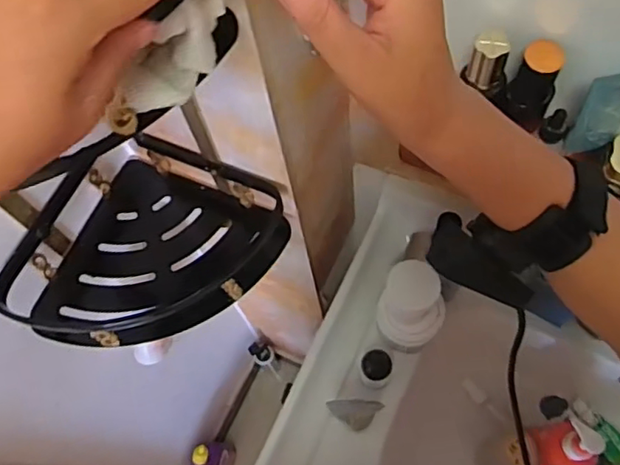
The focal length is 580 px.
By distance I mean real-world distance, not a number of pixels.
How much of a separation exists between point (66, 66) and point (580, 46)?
15.40 inches

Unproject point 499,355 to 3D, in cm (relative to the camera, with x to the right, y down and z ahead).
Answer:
(27.3, 17.7, 82.2)

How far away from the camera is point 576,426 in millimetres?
644

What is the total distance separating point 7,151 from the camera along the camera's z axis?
228 mm

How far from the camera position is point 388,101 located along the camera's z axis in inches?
10.84

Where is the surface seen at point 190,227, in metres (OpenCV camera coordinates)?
(-0.129, -0.005, 0.645)

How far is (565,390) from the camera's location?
79.7 centimetres

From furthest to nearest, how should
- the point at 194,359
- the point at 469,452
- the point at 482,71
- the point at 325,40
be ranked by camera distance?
the point at 194,359 → the point at 469,452 → the point at 482,71 → the point at 325,40

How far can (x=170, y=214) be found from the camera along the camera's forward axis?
0.662 m

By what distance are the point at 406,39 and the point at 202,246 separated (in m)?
0.424

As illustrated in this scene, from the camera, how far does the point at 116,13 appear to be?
9.51 inches

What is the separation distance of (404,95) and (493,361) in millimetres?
642

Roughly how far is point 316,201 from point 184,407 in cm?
66.7

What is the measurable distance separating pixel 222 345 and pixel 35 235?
2.370 ft

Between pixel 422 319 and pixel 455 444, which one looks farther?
pixel 455 444

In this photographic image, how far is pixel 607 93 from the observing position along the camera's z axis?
0.452m

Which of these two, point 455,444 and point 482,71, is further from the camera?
point 455,444

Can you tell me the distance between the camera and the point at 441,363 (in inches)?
33.57

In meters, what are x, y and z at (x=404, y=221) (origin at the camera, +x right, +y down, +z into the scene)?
(0.128, -0.014, 0.775)

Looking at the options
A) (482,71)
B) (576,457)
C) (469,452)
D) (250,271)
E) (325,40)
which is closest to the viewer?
(325,40)

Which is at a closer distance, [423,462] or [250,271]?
[250,271]

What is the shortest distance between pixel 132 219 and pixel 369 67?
45.2 centimetres

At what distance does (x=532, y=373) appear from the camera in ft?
2.689
